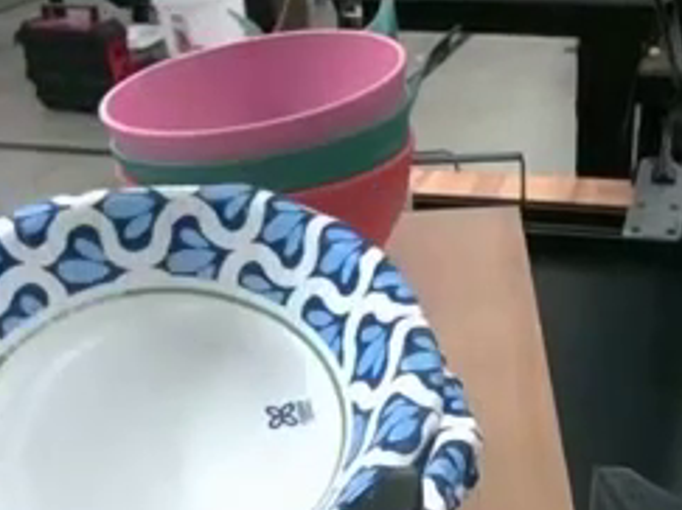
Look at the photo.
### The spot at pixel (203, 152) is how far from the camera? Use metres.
0.405

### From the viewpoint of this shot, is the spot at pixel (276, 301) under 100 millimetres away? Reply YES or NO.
NO

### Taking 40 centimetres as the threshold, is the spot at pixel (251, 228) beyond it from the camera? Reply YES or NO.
NO

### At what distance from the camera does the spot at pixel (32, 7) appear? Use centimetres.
582.9

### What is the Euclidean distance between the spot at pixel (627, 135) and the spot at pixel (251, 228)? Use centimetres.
97.9

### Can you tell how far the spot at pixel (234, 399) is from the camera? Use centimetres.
29.7

